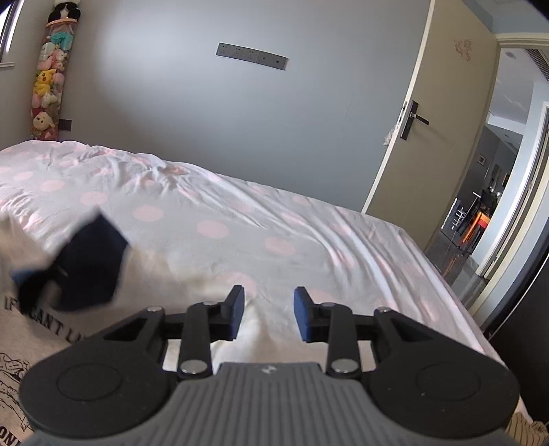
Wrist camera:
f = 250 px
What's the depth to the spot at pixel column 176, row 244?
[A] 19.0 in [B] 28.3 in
[A] 19.0 in
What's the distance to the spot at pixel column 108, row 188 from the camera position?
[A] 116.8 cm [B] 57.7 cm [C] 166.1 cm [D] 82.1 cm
[B] 57.7 cm
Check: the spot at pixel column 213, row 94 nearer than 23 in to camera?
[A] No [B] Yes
[A] No
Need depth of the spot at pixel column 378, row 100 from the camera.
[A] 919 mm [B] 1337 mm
[B] 1337 mm
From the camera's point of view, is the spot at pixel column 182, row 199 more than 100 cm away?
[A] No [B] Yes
[A] No
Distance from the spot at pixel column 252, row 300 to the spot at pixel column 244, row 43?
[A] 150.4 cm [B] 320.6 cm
[A] 150.4 cm
